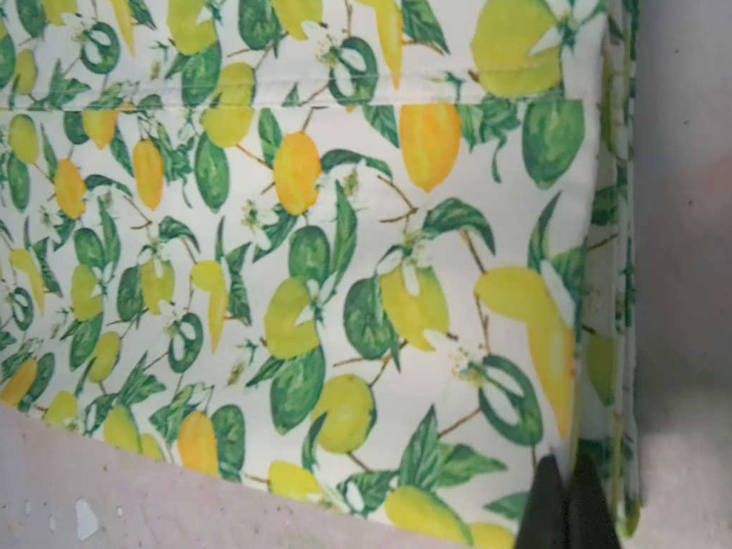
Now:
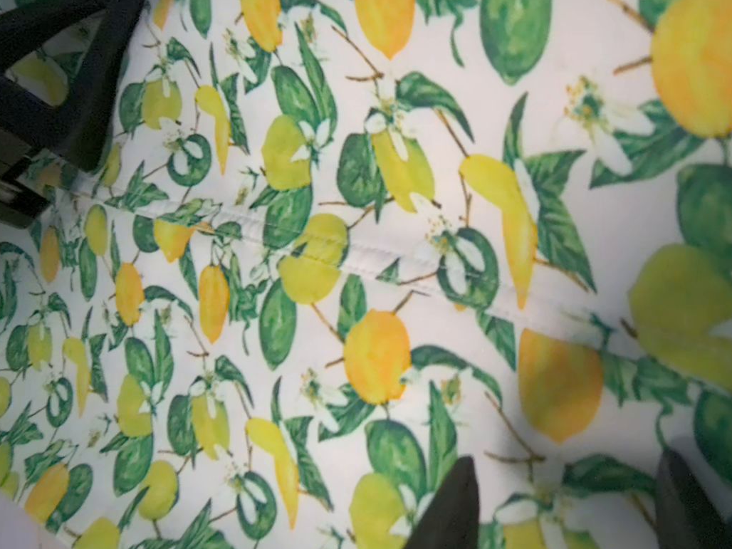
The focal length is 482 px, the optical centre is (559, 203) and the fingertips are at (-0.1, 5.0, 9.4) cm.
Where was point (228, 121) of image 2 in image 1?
[127, 1]
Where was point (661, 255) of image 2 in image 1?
[490, 3]
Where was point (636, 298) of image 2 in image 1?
[476, 47]
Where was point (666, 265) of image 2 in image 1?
[494, 10]
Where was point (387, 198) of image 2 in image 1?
[282, 34]
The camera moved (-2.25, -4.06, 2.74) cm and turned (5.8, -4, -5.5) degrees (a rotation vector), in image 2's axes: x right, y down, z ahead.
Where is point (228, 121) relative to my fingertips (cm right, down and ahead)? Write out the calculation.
In image 1: (127, 1)
Lens distortion: small
With the camera's turn undone = (127, 1) rotated by (-5.8, 4, 5.5) degrees = (216, 31)
Parallax in y = 31 - 121 = -90 px
Pixels from centre = 31 - 203 = -172 px
Depth = (focal length · move down - pixels from centre · move ahead) / parallax = (482 · (-4.06) - (-172) · 2.74) / (-90) = (-1956.92 - (-471.28)) / (-90) = -1485.64 / (-90) = 16.5 cm
Right of the camera ≈ -11.4 cm
Down from the camera ≈ -2.7 cm
From the fingertips = (right, down, depth) - fingertips = (-11.4, -2.7, 16.5) - (-0.1, 5.0, 9.4) = (-11.3, -7.7, 7.1) cm
Between the fingers? no
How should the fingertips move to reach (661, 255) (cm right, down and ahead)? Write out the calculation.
In image 1: (490, 3)
Lens distortion: small, but non-square pixels can throw off triangulation
Depth ≈ 9.3 cm
Right of the camera = (x - centre x) · depth / focal length = (661 - 559) · 9.3 / 482 = 2.0 cm
Down from the camera = (y - centre y) · depth / focal length = (255 - 203) · 9.3 / 482 = 1.0 cm
From the fingertips = (right, down, depth) - fingertips = (2.0, 1.0, 9.3) - (-0.1, 5.0, 9.4) = (2.1, -4.0, -0.1) cm
Between the fingers? no
